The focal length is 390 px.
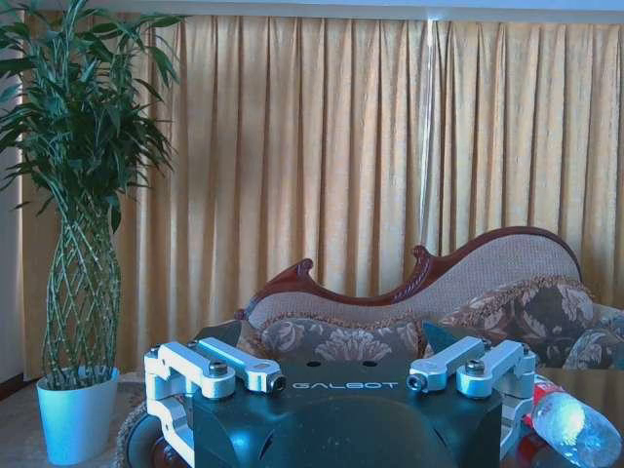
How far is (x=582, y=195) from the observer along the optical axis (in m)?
2.433

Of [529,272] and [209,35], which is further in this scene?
[209,35]

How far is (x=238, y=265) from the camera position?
8.101 feet

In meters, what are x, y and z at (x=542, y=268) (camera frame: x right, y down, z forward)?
(1.081, 0.139, 1.802)

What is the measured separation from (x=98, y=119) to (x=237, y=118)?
90.9cm

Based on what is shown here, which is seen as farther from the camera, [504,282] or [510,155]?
[510,155]

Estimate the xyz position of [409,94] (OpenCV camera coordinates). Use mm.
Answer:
(595, -907, 2391)

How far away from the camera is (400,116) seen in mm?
2387

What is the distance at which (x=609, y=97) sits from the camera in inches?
95.64

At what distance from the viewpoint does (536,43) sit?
7.926 feet

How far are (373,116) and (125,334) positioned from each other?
2091 mm

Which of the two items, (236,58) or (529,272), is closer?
(529,272)

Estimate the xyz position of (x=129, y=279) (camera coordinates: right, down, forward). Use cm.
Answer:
(-115.1, 25.1, 238.5)

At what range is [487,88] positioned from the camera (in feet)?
7.969

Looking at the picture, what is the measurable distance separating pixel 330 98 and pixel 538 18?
137.7 centimetres

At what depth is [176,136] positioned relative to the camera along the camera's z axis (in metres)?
2.404

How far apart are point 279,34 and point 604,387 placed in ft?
7.971

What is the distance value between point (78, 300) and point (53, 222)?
3.049 feet

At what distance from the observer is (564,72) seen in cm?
241.3

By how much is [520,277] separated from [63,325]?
6.877 ft

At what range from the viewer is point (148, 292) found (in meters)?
2.413
